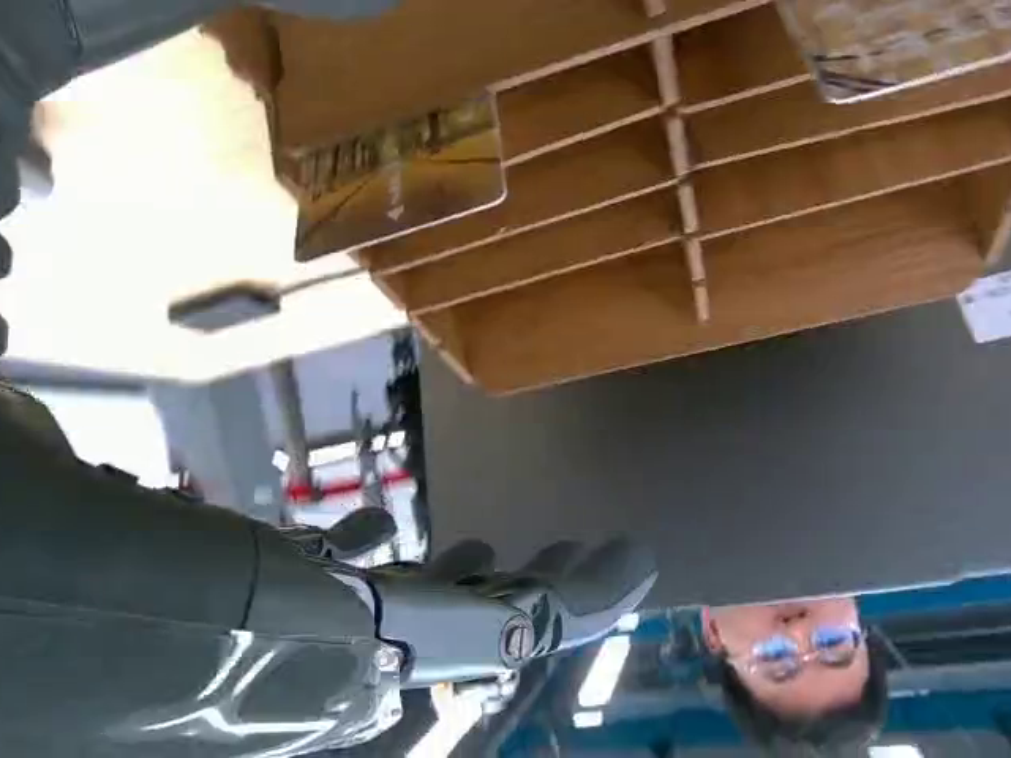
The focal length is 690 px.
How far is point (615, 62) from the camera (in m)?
0.186
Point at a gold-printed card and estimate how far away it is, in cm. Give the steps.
Pixel: (400, 176)
Edge pixels: (297, 205), (501, 147)
Apparent span = sqrt((501 - 297)^2 + (205 - 147)^2) = 212 px
Real span ≈ 5.5 cm
Depth = focal length * real span / apparent span = 690 * 5.5 / 212 = 17.9 cm
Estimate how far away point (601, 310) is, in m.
0.281
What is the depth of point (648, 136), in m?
0.206
